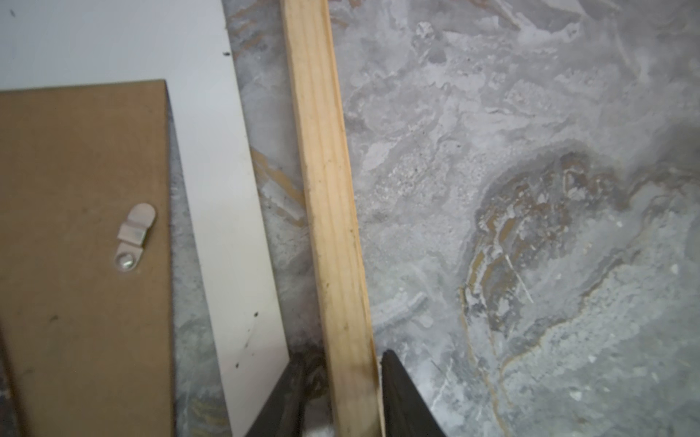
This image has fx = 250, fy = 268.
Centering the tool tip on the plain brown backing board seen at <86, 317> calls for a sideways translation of 8.7 cm to the left.
